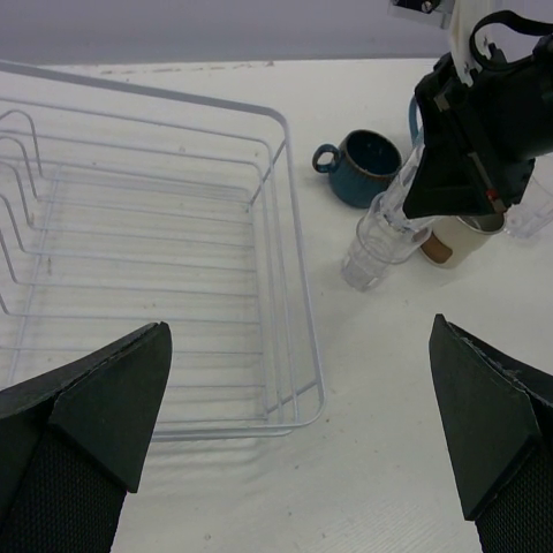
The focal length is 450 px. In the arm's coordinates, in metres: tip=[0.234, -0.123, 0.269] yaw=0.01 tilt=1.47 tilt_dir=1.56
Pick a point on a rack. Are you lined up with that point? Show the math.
Rack: pixel (99, 221)
Spot straight below the gripper: (211, 497)
Gap right in the picture ≈ -0.145 m
Gap up in the picture ≈ 0.240 m
Picture right, in the arm's axes = (cos(yaw), sin(yaw)) = (cos(0.01), sin(0.01)) = (1.000, 0.010)
Picture up, in the arm's axes = (-sin(yaw), cos(yaw)) = (-0.010, 1.000)
Move = gap right × picture right + gap up × picture up = -0.145 × (1.000, 0.010) + 0.240 × (-0.010, 1.000) = (-0.147, 0.239) m
Goal = tip + move = (0.234, -0.123) + (-0.147, 0.239) = (0.087, 0.116) m
Length of the move = √((-0.147)² + 0.239²) = 0.281 m
Lined up (within 0.02 m)? 0.281 ≥ 0.02, so no
